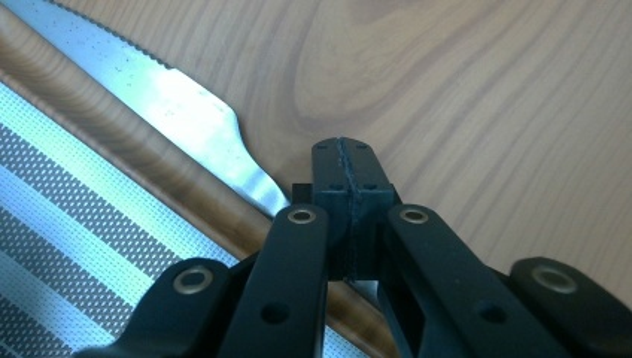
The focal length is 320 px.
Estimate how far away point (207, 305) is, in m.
0.054
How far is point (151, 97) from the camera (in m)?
0.110
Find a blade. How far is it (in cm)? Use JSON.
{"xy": [175, 103], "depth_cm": 11.0}
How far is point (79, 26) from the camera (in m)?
0.111
